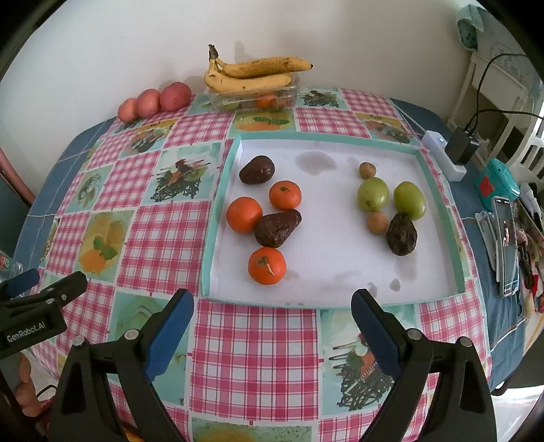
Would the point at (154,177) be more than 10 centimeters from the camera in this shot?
yes
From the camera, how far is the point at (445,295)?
~18.3 centimeters
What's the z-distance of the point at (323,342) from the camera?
~17.7 centimeters
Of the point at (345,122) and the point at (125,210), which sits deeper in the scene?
the point at (345,122)
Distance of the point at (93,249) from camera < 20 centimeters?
no
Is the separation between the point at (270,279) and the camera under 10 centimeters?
no
